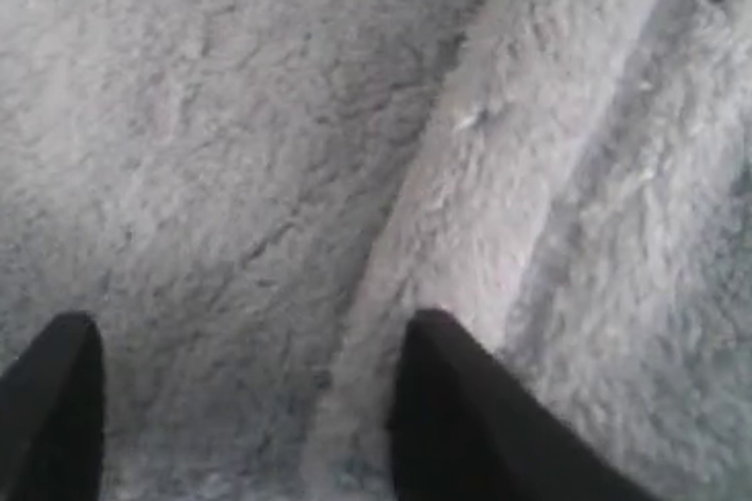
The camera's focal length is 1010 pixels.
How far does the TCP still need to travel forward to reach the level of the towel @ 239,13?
Approximately 1.2 in.
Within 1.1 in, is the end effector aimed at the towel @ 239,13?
nope
